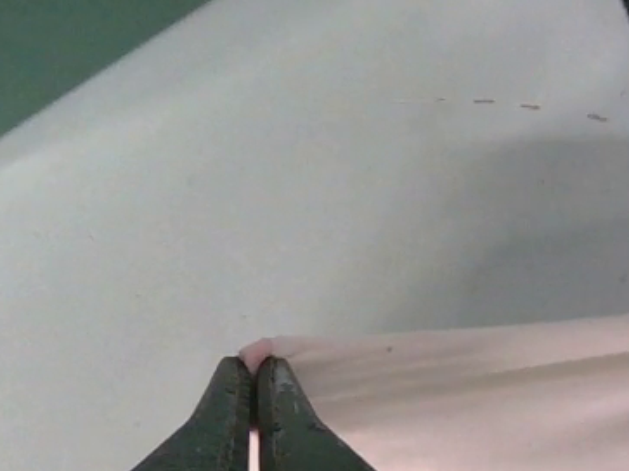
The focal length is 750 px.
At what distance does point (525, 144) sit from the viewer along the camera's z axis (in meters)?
0.187

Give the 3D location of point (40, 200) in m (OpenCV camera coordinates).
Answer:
(-0.081, -0.010, 0.214)

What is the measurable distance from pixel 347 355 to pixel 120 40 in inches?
3.95

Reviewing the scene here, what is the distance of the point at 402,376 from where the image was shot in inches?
7.29

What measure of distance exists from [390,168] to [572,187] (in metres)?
0.044

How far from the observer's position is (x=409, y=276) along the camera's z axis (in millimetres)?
192

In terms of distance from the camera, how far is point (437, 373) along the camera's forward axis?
18.2cm

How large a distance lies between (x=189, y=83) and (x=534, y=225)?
98 millimetres

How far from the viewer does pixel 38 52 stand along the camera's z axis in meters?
0.174

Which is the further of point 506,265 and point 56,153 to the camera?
point 56,153

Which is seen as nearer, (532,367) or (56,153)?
(532,367)

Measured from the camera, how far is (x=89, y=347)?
0.690 feet

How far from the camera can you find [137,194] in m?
0.208

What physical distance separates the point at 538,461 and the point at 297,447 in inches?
4.27

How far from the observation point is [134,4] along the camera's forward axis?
17.9 centimetres

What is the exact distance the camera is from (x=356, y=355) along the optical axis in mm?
183

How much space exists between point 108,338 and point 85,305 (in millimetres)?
12

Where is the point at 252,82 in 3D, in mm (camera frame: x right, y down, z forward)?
(-17, -41, 202)

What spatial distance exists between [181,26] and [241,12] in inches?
0.69

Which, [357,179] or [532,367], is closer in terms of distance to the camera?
[532,367]

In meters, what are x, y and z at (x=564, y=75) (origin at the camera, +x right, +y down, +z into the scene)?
(0.059, -0.038, 0.186)
